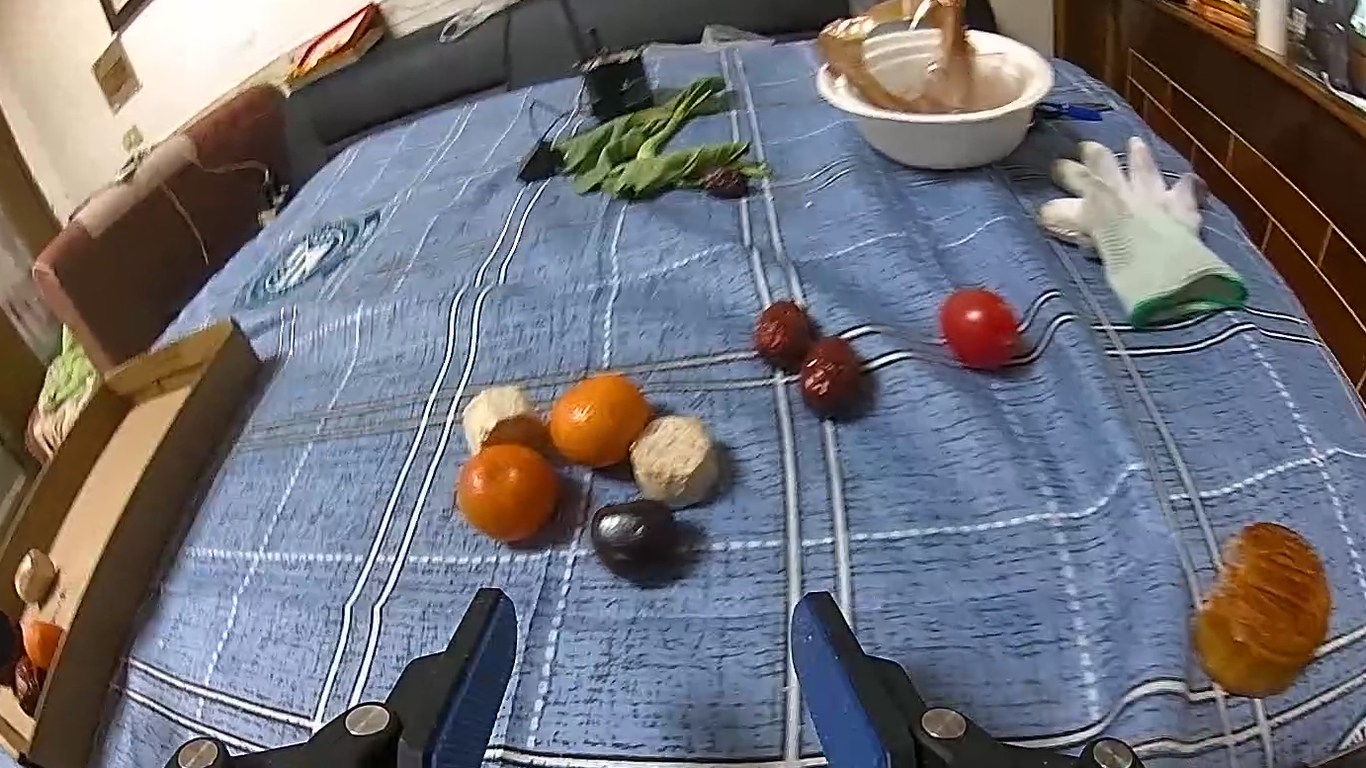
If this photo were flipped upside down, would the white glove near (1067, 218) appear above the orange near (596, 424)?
no
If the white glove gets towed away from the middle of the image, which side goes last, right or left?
left
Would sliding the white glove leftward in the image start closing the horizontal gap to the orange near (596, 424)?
yes
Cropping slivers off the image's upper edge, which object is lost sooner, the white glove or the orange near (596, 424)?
the white glove
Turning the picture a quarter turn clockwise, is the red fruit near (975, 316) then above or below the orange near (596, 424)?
below
